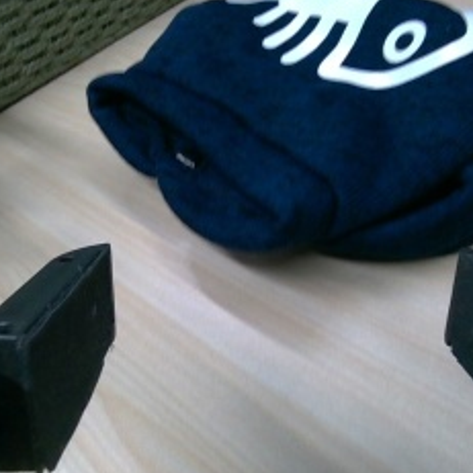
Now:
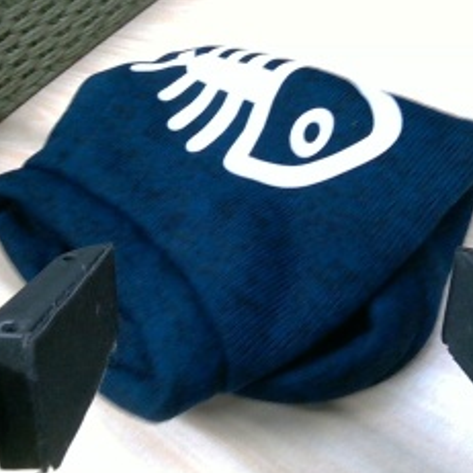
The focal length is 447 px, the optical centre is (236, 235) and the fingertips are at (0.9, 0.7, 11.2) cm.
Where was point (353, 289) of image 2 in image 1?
[449, 152]
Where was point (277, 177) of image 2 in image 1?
[370, 79]
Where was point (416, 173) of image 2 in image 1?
out of view
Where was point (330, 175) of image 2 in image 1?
[423, 70]
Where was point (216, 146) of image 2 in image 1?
[309, 59]
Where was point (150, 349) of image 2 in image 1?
[262, 195]
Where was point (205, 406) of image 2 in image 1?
[291, 262]
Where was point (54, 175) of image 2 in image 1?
[158, 76]
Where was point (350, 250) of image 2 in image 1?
[447, 122]
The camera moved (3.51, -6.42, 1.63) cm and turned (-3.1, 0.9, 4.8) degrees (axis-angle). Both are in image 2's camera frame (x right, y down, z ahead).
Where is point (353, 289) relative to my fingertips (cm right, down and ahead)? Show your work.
Same point in image 1: (449, 152)
Lens distortion: small
With the camera's turn undone = (449, 152) rotated by (3.1, -0.9, -4.8) degrees = (434, 110)
Disparity in y = 110 - 289 = -179 px
Pixels from centre = 110 - 235 = -125 px
Depth = (focal length * move down - pixels from centre * move ahead) / disparity = (447 * (-6.42) - (-125) * 1.63) / (-179) = (-2869.74 - (-203.75)) / (-179) = -2665.99 / (-179) = 14.9 cm
Right of the camera = (x - centre x) * depth / focal length = (353 - 236) * 14.9 / 447 = 3.9 cm
Down from the camera = (y - centre y) * depth / focal length = (289 - 235) * 14.9 / 447 = 1.8 cm
From the fingertips = (right, down, depth) - fingertips = (3.9, 1.8, 14.9) - (0.9, 0.7, 11.2) = (3.0, 1.1, 3.7) cm
Between the fingers? no
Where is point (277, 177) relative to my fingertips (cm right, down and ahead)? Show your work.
Same point in image 1: (370, 79)
Lens distortion: small
With the camera's turn undone = (370, 79) rotated by (3.1, -0.9, -4.8) degrees = (350, 41)
Disparity in y = 41 - 177 = -136 px
Pixels from centre = 41 - 235 = -194 px
Depth = (focal length * move down - pixels from centre * move ahead) / disparity = (447 * (-6.42) - (-194) * 1.63) / (-136) = (-2869.74 - (-316.22)) / (-136) = -2553.52 / (-136) = 18.8 cm
Right of the camera = (x - centre x) * depth / focal length = (277 - 236) * 18.8 / 447 = 1.7 cm
Down from the camera = (y - centre y) * depth / focal length = (177 - 235) * 18.8 / 447 = -2.4 cm
From the fingertips = (right, down, depth) - fingertips = (1.7, -2.4, 18.8) - (0.9, 0.7, 11.2) = (0.8, -3.1, 7.6) cm
Between the fingers? no
